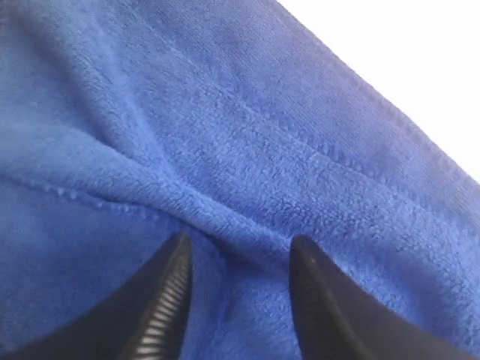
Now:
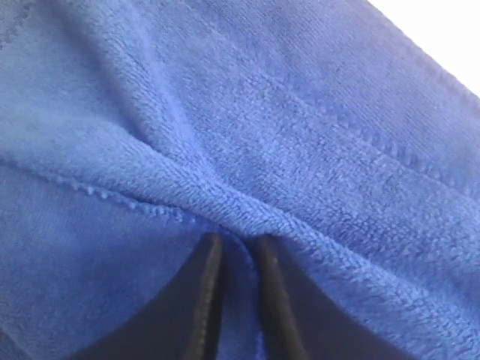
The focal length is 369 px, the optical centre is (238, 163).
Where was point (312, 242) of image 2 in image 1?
[253, 236]
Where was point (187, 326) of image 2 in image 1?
on the gripper
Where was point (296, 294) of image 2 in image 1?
on the gripper
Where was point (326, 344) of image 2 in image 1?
on the gripper
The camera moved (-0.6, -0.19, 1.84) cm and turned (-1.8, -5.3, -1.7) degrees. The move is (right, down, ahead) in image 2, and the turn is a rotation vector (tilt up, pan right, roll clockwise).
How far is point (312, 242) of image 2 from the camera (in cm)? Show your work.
Match in image 1: (253, 236)
Lens distortion: small
Without the rotation = (253, 236) rotated by (1.8, 5.3, 1.7) degrees = (285, 225)
Disparity in x = 285 - 312 = -27 px
Pixels from centre = 285 - 238 = 47 px
Depth = (focal length * move right - pixels from centre * move ahead) / disparity = (369 * (-0.6) - 47 * 1.84) / (-27) = (-221.4 - 86.48) / (-27) = -307.88 / (-27) = 11.4 cm
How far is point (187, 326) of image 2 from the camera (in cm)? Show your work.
Match in image 1: it moves with the camera, so can't triangulate
Depth by eye ≈ 6.8 cm
